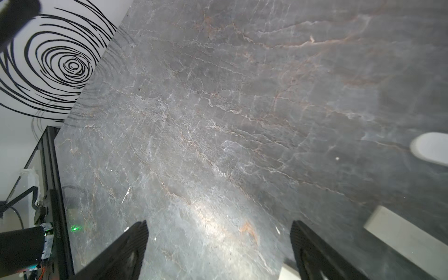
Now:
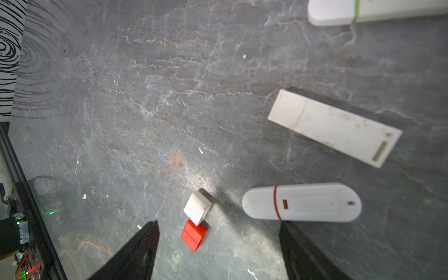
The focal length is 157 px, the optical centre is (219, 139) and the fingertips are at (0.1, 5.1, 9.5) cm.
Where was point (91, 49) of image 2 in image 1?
[169, 97]
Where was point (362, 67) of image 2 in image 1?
out of view
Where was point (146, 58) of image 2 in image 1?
[228, 124]
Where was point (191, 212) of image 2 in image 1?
out of view
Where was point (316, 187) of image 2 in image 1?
out of view
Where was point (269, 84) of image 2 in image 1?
[364, 193]
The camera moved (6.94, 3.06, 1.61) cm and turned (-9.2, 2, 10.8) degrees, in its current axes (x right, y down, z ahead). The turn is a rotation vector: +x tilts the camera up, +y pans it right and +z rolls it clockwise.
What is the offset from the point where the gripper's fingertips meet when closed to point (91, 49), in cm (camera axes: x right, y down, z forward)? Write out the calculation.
Match in image 1: (169, 97)
Lens distortion: small
Without the rotation = (169, 97) rotated by (9.2, -2, -10.8) degrees = (150, 80)
Disparity in x = 150 - 91 = 59 px
Pixels from centre = 150 - 219 = -69 px
Depth = (focal length * move right - pixels from centre * move ahead) / disparity = (157 * 6.94 - (-69) * 1.61) / 59 = (1089.58 - (-111.09)) / 59 = 1200.67 / 59 = 20.4 cm
Right of the camera ~ -16.7 cm
Down from the camera ~ -11.0 cm
Offset = (right, down, depth) - fingertips = (-16.7, -11.0, 20.4) - (0.1, 5.1, 9.5) = (-16.8, -16.1, 10.9) cm
Between the fingers? no
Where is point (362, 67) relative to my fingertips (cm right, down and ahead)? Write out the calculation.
Match in image 1: out of view, so can't triangulate
Depth ~ 8.0 cm
Right of the camera ~ 7.3 cm
Down from the camera ~ -3.4 cm
Offset = (right, down, depth) - fingertips = (7.3, -3.4, 8.0) - (0.1, 5.1, 9.5) = (7.2, -8.5, -1.5) cm
Between the fingers? no
